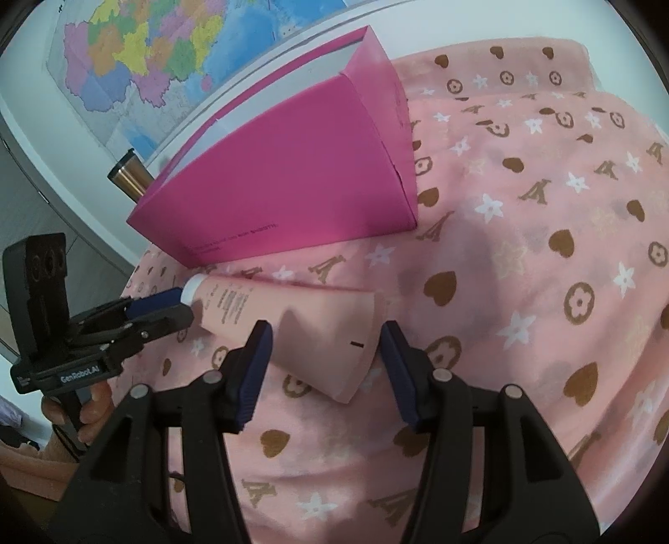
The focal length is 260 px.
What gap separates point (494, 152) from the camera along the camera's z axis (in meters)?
0.148

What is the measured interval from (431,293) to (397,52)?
1.060 feet

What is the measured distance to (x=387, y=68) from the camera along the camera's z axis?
0.187 meters

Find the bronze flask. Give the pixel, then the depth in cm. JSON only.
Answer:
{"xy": [129, 178], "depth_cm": 40.7}

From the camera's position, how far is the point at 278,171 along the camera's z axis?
0.139 metres

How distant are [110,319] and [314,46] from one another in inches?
16.08

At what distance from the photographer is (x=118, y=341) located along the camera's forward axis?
4.54 inches

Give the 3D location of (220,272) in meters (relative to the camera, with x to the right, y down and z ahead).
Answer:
(-0.108, 0.011, 0.252)

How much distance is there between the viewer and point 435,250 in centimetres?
13.7

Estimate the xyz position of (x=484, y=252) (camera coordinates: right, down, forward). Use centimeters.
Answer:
(8.6, -0.5, 11.9)

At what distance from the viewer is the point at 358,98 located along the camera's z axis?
9.4cm

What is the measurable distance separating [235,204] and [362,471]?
17.9 cm

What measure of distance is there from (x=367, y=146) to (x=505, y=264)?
9.2cm

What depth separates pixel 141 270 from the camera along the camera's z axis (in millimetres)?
423

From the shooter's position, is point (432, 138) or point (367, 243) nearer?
point (367, 243)

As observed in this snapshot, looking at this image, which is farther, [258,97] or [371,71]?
[258,97]

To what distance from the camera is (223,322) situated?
0.159 meters

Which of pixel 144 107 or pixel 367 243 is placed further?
pixel 144 107
